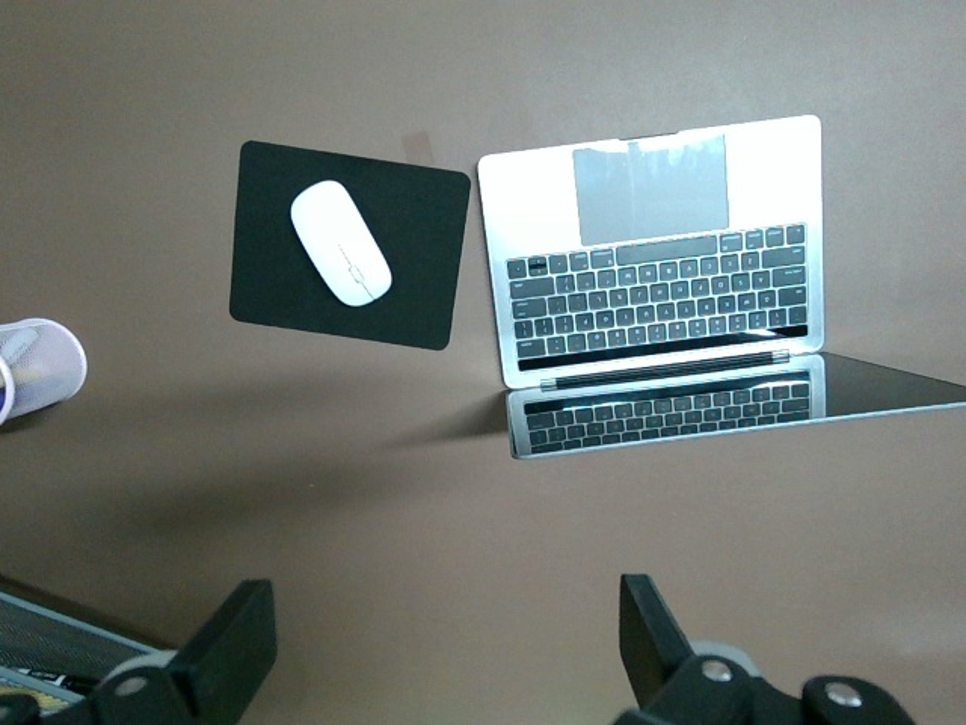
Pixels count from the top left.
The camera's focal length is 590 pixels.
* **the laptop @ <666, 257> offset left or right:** right by 171 mm
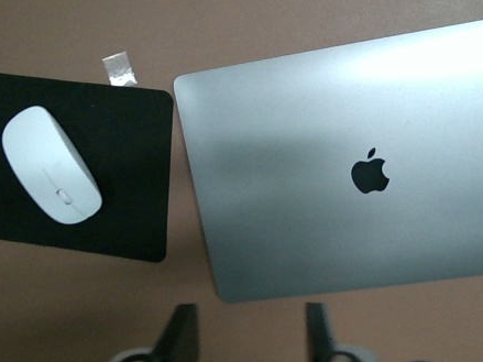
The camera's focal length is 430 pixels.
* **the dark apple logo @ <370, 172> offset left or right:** right by 88 mm
